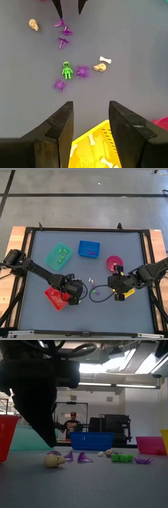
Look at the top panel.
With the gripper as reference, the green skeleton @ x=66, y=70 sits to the left.
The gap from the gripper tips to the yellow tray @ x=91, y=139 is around 20cm.
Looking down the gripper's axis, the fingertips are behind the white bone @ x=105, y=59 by 22cm.
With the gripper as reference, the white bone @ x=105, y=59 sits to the right.
